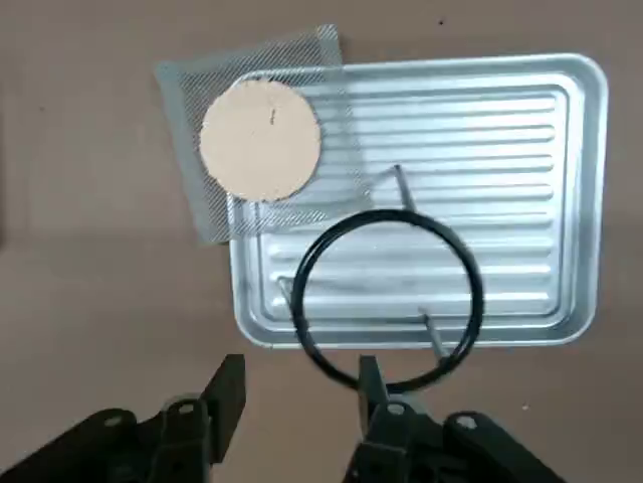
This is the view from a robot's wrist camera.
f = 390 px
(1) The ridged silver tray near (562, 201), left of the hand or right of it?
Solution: Right
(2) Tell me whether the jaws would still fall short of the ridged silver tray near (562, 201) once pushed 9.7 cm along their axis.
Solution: Yes
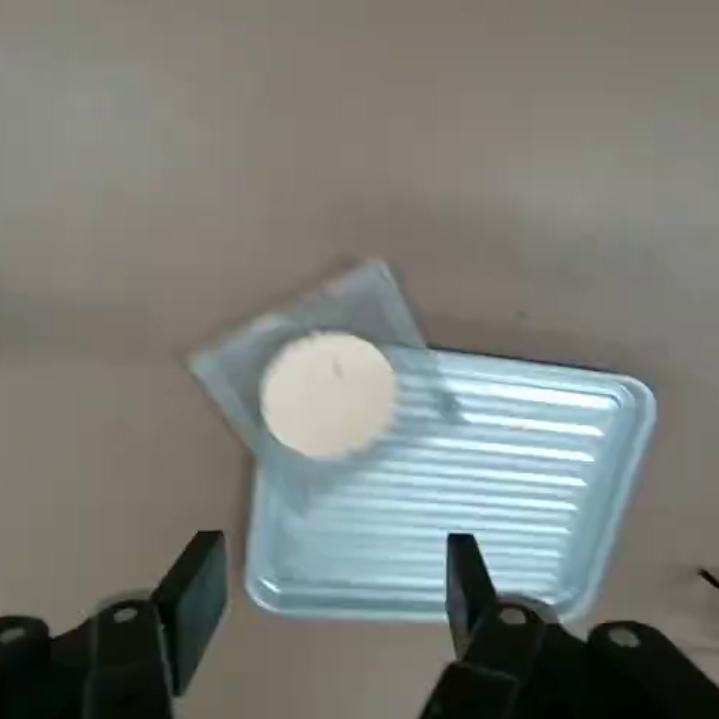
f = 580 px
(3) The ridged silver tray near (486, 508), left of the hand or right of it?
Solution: Right
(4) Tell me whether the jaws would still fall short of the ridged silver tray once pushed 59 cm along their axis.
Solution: No
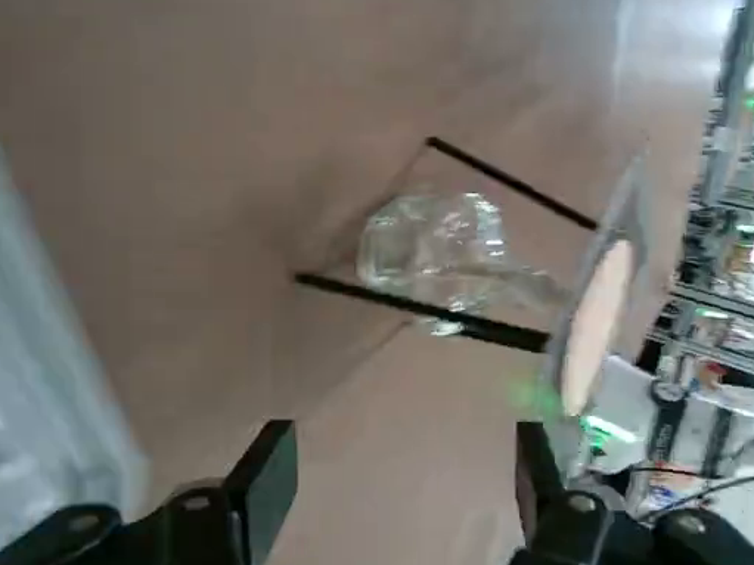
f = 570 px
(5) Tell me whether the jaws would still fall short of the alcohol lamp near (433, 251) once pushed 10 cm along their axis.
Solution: Yes
